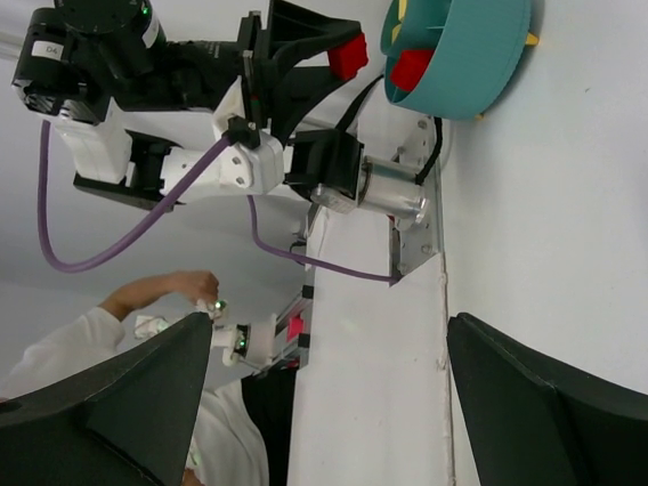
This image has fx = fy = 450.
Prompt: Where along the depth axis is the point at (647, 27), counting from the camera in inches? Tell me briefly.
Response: Maybe 11.6in.

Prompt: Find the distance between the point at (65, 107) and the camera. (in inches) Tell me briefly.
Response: Its depth is about 15.2in.

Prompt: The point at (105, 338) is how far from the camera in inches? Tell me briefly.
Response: The point at (105, 338) sits about 43.0in away.

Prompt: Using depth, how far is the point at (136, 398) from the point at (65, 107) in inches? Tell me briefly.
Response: Estimated: 14.7in.

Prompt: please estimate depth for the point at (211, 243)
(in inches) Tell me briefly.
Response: It's about 66.6in away.

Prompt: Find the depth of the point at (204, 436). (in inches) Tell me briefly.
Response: The camera is 40.3in from the point at (204, 436).

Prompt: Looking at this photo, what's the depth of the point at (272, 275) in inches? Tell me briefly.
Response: Its depth is about 74.2in.

